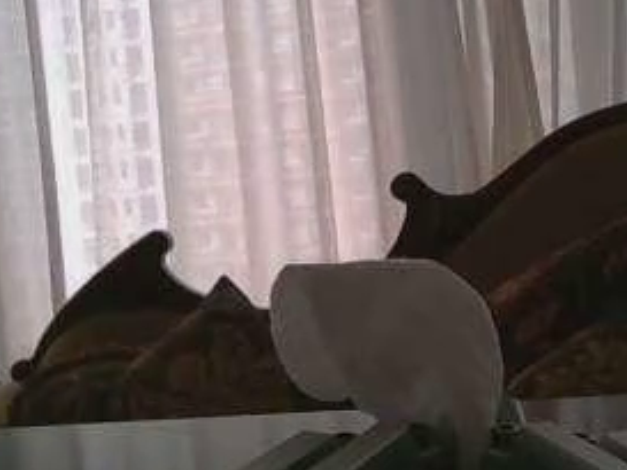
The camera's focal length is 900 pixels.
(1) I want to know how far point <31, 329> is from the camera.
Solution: 267.5 centimeters
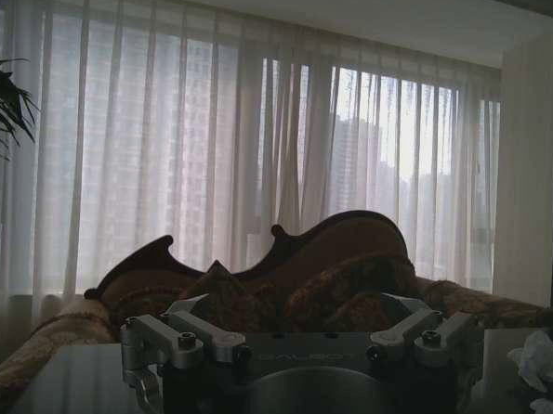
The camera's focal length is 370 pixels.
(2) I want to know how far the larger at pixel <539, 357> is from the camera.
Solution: 47.7 centimeters
